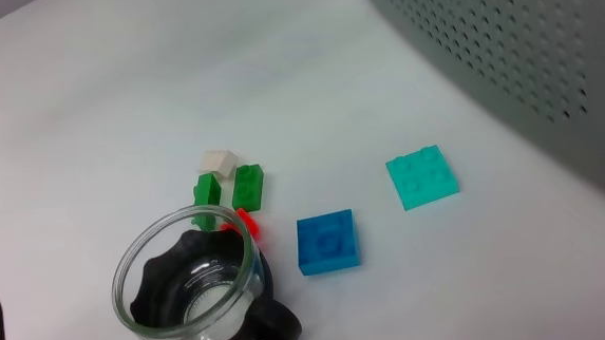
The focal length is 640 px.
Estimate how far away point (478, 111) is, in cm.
39.6
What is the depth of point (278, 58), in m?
0.51
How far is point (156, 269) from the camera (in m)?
0.35
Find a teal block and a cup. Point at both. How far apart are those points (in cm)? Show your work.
Teal block: at (422, 177), depth ≈ 36.0 cm
Cup: at (193, 289), depth ≈ 36.2 cm
Difference across the image ≈ 14.4 cm
Depth difference = 36.2 − 36.0 = 0.2 cm
Total distance = √(difference across the image² + depth difference²) = √(14.4² + 0.2²) = 14.4 cm
